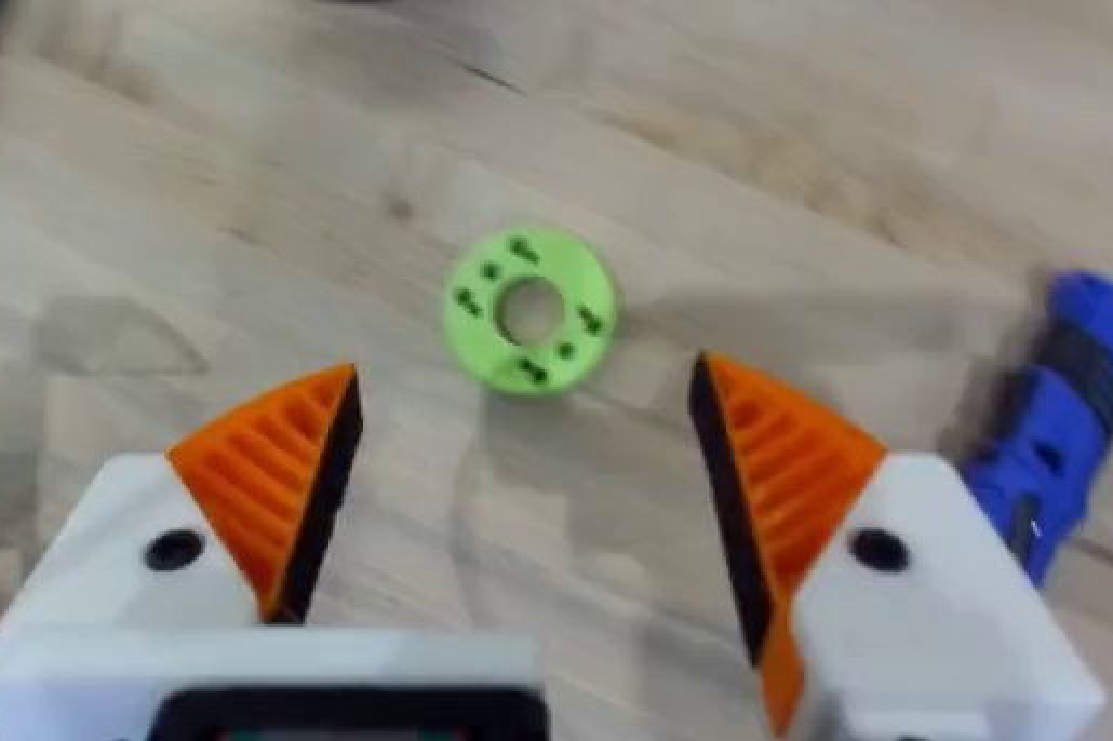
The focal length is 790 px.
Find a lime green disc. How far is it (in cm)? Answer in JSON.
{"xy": [524, 368], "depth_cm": 40.9}
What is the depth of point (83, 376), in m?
0.459
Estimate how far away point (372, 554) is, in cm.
43.8
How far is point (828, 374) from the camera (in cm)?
40.8
